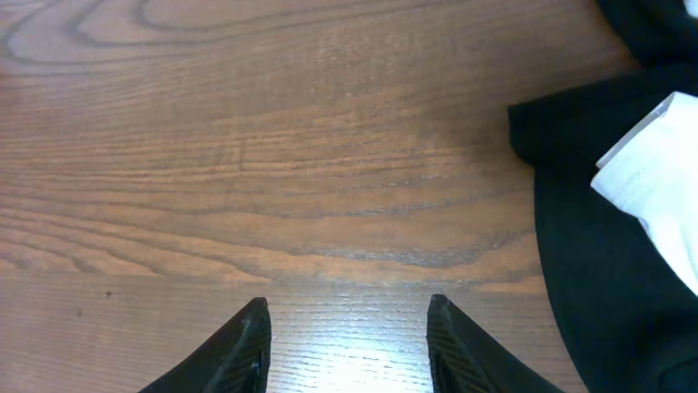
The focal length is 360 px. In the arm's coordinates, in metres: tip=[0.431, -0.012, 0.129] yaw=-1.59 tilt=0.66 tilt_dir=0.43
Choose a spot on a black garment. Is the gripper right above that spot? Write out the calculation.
Black garment: at (624, 304)
Where the gripper would land: (415, 282)
Error right in the picture ≈ 0.109 m
Error up in the picture ≈ -0.007 m
Picture right, in the arm's axes = (cos(yaw), sin(yaw)) = (cos(-1.59), sin(-1.59)) = (-0.019, -1.000)
Picture up, in the arm's axes = (-sin(yaw), cos(yaw)) = (1.000, -0.019)
Move = error right × picture right + error up × picture up = 0.109 × (-0.019, -1.000) + (-0.007) × (1.000, -0.019) = (-0.009, -0.109) m
Target = tip + move = (0.431, -0.012) + (-0.009, -0.109) = (0.422, -0.121) m
Distance to move = √((-0.009)² + (-0.109)²) = 0.109 m
Lined up (within 0.02 m)? 0.109 ≥ 0.02, so no
